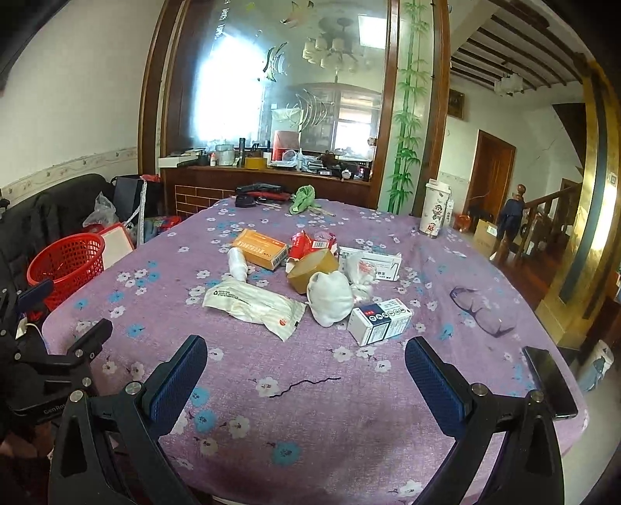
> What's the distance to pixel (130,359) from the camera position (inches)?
7.7 in
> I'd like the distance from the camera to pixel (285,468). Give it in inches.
5.3 in
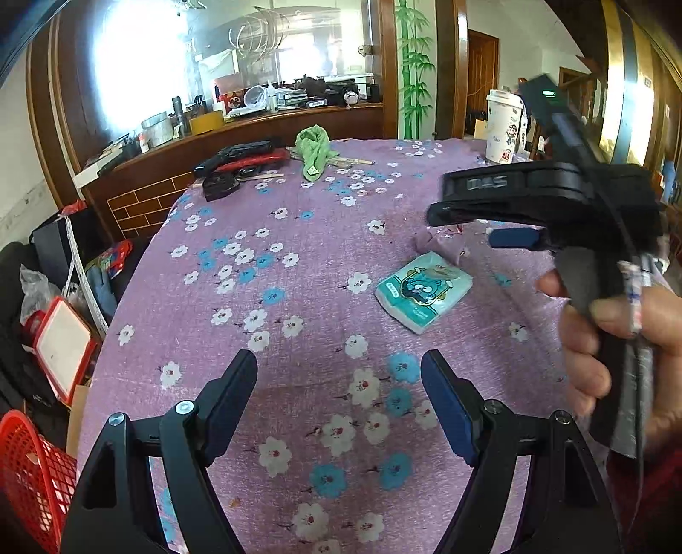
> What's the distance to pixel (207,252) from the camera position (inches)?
11.7 in
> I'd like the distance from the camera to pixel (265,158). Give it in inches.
17.7 in
